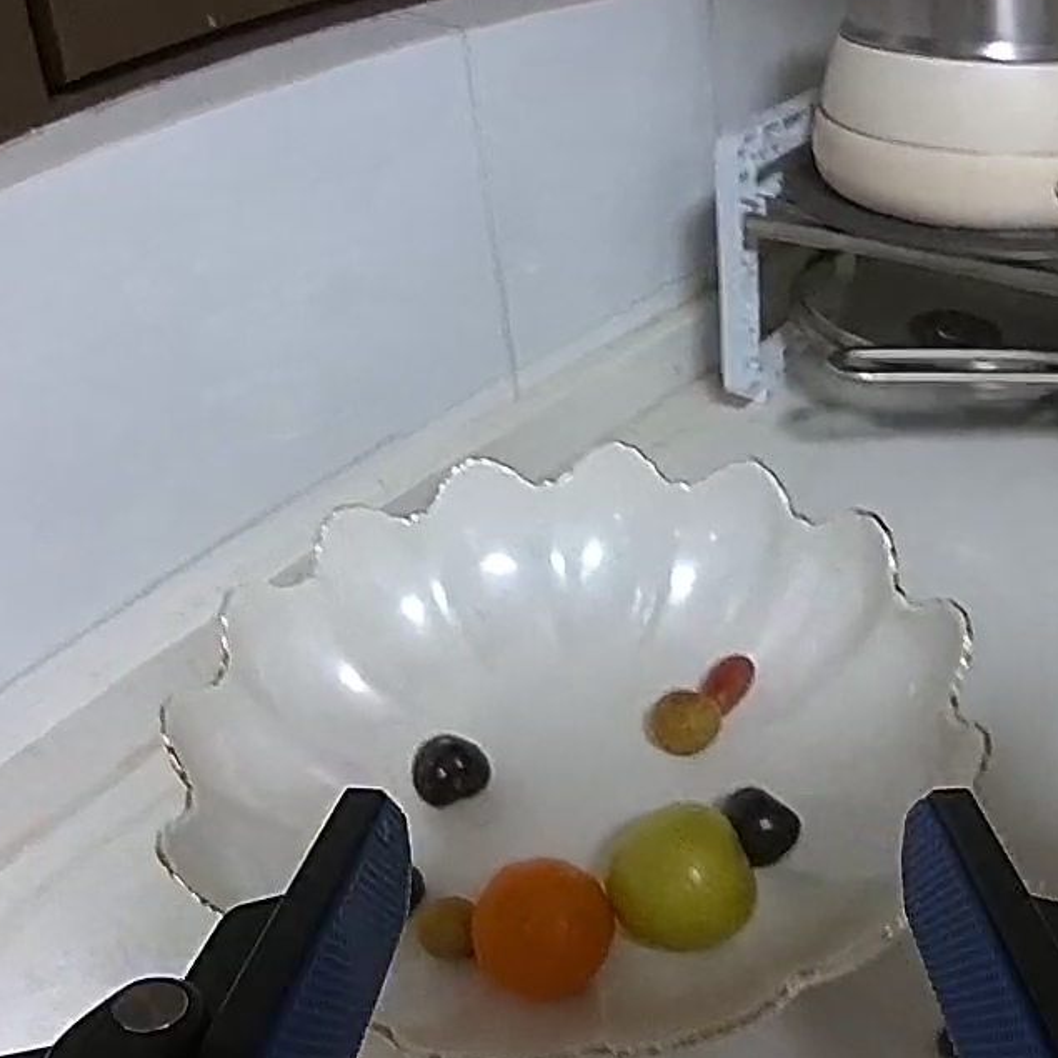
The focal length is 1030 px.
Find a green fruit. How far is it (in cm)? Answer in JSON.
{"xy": [680, 877], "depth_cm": 30.0}
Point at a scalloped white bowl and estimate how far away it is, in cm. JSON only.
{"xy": [568, 582], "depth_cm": 44.5}
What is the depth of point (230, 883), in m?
0.297
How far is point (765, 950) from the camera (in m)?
0.307
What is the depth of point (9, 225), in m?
0.304
